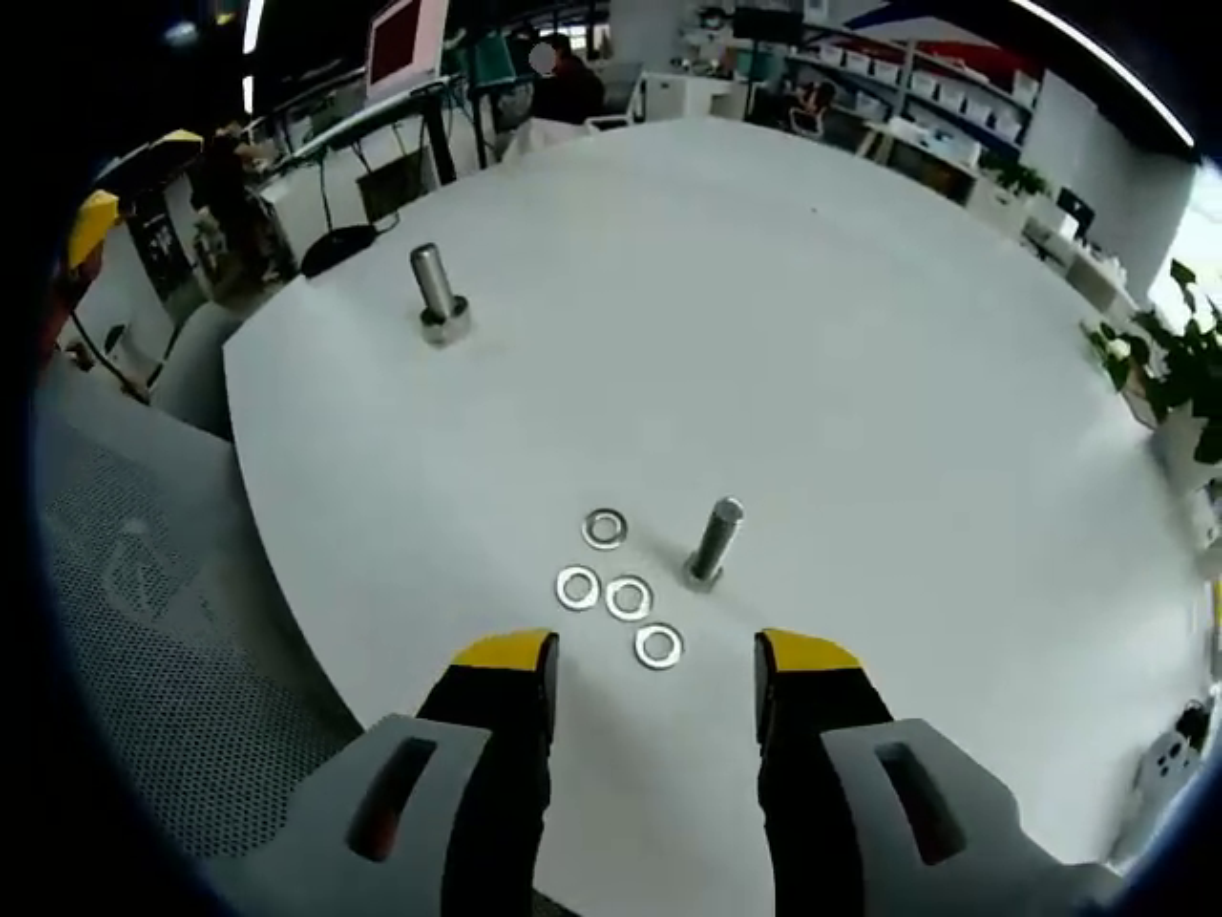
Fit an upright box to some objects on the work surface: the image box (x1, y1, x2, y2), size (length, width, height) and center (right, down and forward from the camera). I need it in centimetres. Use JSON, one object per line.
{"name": "silver metal bolt", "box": [684, 497, 745, 592], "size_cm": [1.1, 1.1, 6.0], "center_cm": [3.4, 3.3, 13.4]}

